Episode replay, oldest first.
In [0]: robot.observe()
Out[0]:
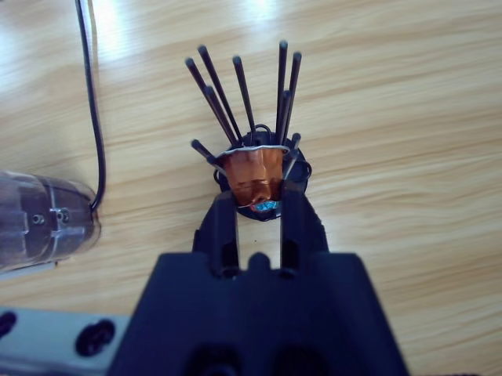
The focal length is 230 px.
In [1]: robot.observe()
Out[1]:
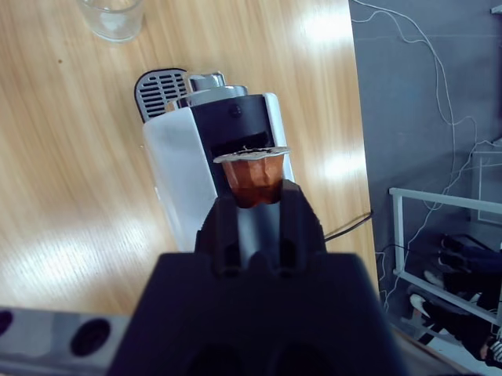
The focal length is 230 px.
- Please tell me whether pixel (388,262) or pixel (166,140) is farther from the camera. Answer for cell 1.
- Pixel (388,262).
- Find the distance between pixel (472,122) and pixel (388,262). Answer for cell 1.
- 63.5 inches.
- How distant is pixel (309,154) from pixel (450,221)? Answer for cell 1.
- 100.3 inches.
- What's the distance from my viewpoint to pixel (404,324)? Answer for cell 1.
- 84.8 inches.
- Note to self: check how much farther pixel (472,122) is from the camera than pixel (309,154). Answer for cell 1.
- 67.9 inches.
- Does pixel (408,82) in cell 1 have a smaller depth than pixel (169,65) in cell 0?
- No.
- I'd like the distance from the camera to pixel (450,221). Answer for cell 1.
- 88.1 inches.
